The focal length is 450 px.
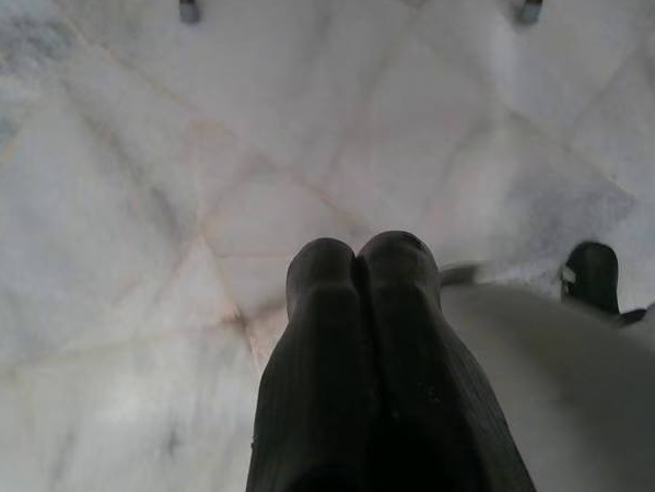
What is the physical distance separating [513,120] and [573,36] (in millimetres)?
138

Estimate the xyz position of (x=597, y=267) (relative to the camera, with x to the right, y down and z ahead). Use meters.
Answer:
(0.305, 0.024, 0.507)

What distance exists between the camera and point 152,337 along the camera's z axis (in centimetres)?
64.5

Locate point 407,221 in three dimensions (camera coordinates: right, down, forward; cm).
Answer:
(11.0, -3.4, 62.3)

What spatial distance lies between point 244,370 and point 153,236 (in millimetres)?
229

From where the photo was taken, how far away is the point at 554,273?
62.6 cm

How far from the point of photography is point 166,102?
61.9 cm

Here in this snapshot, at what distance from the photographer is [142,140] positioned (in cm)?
62.4

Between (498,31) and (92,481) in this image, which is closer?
(498,31)

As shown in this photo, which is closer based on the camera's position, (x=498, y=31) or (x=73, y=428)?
(x=498, y=31)

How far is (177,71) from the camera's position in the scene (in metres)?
0.616

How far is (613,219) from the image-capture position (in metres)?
0.620

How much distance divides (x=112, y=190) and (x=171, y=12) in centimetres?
26.0

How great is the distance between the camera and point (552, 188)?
2.029 ft

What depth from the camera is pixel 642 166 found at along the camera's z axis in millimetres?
614

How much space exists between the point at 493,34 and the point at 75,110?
1.930ft

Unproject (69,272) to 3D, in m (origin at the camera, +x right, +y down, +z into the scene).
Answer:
(-0.372, 0.039, 0.644)

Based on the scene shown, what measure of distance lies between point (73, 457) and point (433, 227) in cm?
62.9

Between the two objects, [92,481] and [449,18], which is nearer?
[449,18]

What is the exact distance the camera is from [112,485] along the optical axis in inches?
26.35

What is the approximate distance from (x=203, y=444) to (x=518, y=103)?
657mm
